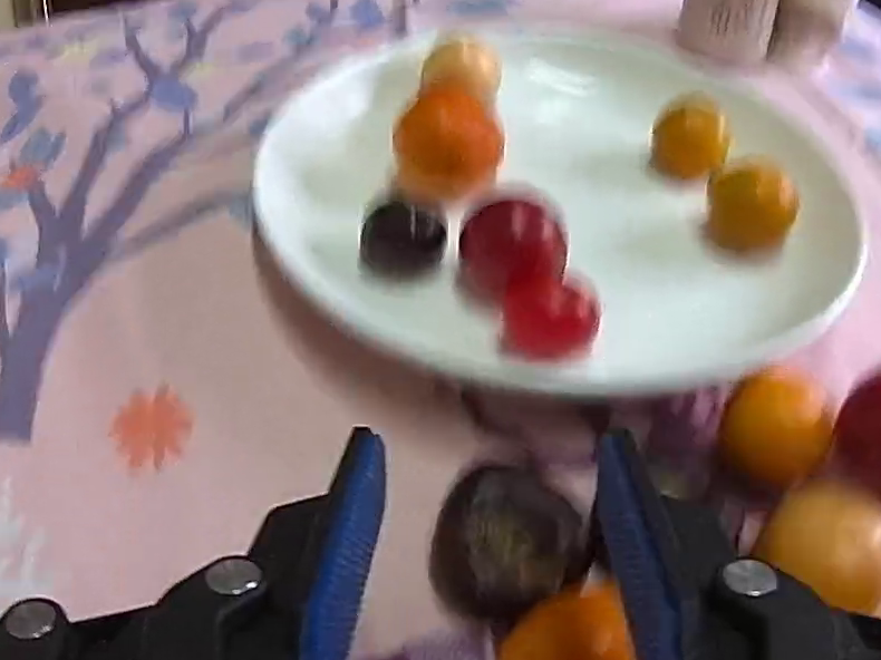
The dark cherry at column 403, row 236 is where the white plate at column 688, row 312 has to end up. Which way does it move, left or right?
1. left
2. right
1.
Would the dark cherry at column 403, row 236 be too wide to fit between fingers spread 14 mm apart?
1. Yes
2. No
1.
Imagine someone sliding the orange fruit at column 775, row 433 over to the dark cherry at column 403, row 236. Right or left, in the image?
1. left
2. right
1.
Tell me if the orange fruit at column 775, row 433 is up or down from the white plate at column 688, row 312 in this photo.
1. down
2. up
1.
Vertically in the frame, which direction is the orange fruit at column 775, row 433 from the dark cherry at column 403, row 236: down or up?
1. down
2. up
1.
